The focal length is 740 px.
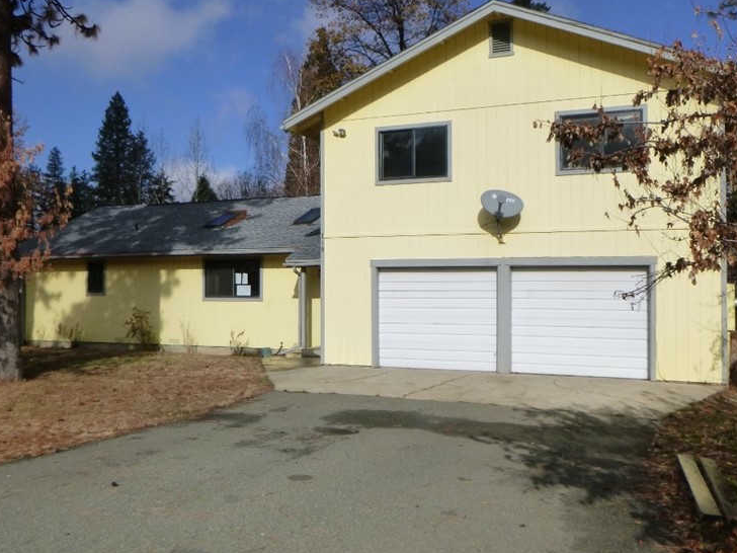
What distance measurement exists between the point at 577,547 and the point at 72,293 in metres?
18.8

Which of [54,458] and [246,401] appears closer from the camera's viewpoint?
[54,458]

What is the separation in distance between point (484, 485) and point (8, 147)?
9.79m

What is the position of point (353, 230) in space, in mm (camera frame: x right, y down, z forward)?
(-308, -961, 15456)

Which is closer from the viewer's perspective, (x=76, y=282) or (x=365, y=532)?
(x=365, y=532)

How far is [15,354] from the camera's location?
13.6 m

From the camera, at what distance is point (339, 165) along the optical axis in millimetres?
15670

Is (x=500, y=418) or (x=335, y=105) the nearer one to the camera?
(x=500, y=418)

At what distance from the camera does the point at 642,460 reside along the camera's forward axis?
7.75m

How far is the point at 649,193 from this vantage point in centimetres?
423

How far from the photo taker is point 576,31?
44.6 feet

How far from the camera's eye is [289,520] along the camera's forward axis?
551cm

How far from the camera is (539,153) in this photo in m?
14.1

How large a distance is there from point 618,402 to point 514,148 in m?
5.43

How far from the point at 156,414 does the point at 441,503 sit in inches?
212

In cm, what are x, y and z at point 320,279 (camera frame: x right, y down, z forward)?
(-109, 6, 1671)

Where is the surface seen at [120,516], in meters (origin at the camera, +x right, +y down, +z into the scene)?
(-1.87, 1.81, 5.58)

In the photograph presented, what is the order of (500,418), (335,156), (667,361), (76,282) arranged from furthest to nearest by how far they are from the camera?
(76,282)
(335,156)
(667,361)
(500,418)

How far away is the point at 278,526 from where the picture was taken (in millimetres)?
5373

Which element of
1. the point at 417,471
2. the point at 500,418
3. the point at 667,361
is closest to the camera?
the point at 417,471

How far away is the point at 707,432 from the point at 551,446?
7.21 feet

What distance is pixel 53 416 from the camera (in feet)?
32.9

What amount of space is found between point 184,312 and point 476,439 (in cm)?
1235
